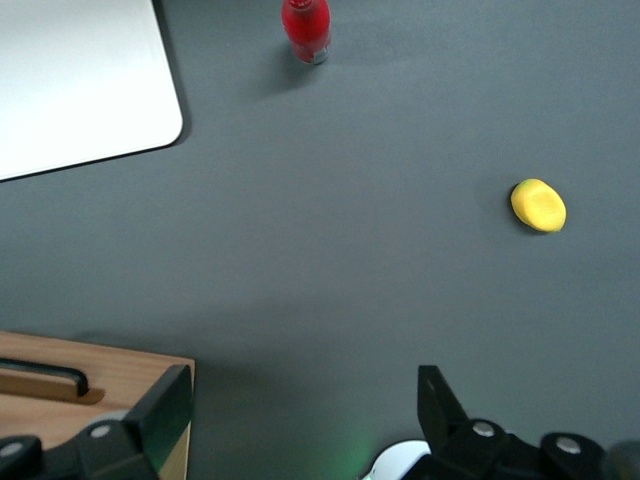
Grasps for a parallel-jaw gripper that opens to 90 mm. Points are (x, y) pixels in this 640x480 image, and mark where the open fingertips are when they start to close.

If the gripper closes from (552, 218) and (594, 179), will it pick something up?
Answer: No

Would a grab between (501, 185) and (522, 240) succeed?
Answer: No

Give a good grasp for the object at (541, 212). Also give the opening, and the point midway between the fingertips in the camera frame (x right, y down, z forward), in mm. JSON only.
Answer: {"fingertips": [[522, 176], [541, 232]], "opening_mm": 90, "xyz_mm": [303, -52, 559]}

